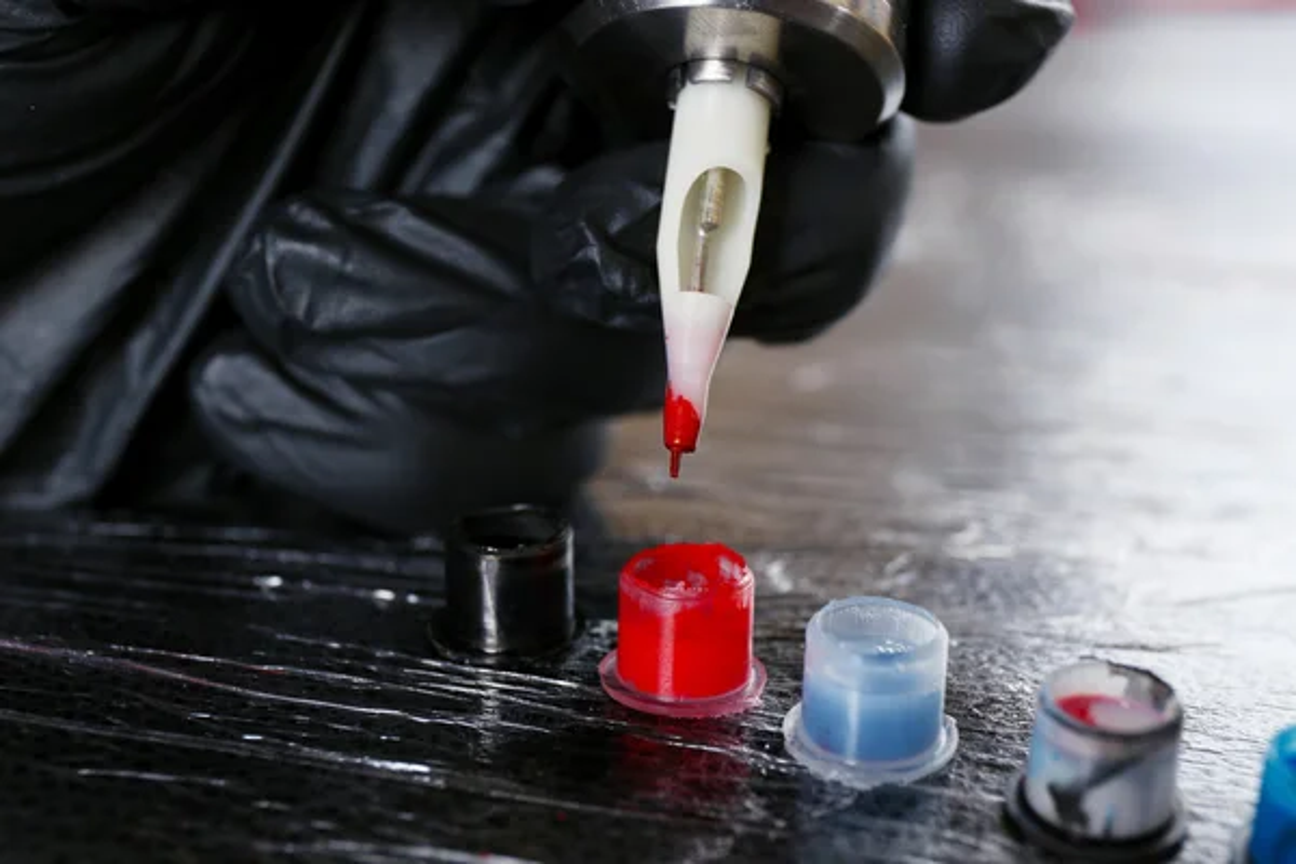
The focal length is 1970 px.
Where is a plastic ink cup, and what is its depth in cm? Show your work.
Pixel: (1102, 765)
Endpoints: (1098, 860), (1109, 664)
Apparent size = sqrt((1109 - 1098)^2 + (860 - 664)^2) = 196 px
Physical size: about 1.5 cm
Distance from the camera = focal length * physical size / apparent size = 1970 * 1.5 / 196 = 15.1 cm
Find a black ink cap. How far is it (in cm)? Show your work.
Pixel: (508, 584)
Endpoints: (482, 657), (534, 506)
Apparent size = sqrt((534 - 482)^2 + (657 - 506)^2) = 160 px
Physical size: about 1.4 cm
Distance from the camera = focal length * physical size / apparent size = 1970 * 1.4 / 160 = 17.2 cm
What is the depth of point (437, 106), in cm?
20.7
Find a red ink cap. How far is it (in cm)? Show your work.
Pixel: (685, 633)
Endpoints: (679, 716), (692, 545)
Apparent size = sqrt((692 - 679)^2 + (716 - 545)^2) = 171 px
Physical size: about 1.4 cm
Distance from the camera = focal length * physical size / apparent size = 1970 * 1.4 / 171 = 16.1 cm
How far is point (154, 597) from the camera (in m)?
0.190
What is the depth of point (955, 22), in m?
0.172
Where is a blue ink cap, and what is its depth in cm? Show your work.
Pixel: (873, 694)
Endpoints: (865, 787), (882, 599)
Apparent size = sqrt((882 - 865)^2 + (787 - 599)^2) = 189 px
Physical size: about 1.5 cm
Distance from the camera = focal length * physical size / apparent size = 1970 * 1.5 / 189 = 15.6 cm
